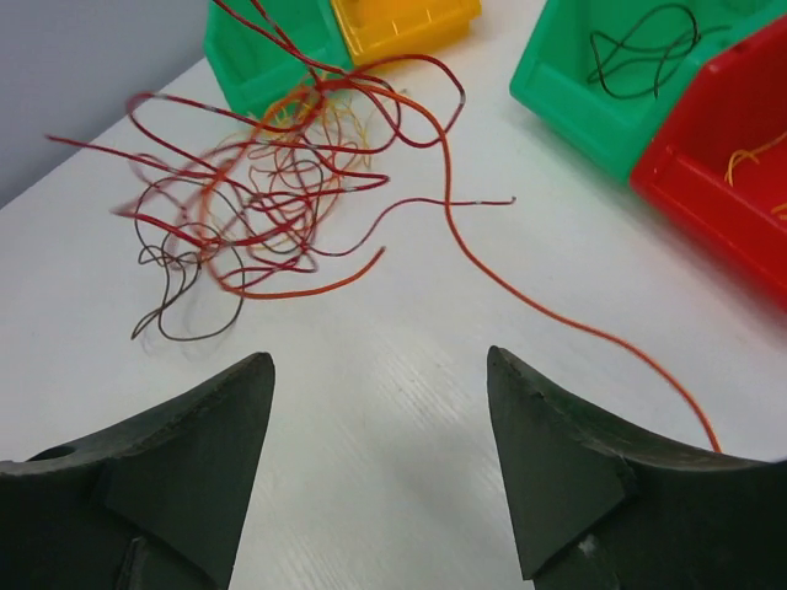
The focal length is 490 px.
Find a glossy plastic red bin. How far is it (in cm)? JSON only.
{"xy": [731, 111], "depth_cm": 24.3}
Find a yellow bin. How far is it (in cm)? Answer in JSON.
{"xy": [378, 27], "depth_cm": 42.1}
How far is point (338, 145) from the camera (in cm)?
41.3
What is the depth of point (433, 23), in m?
0.416
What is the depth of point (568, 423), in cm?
8.7
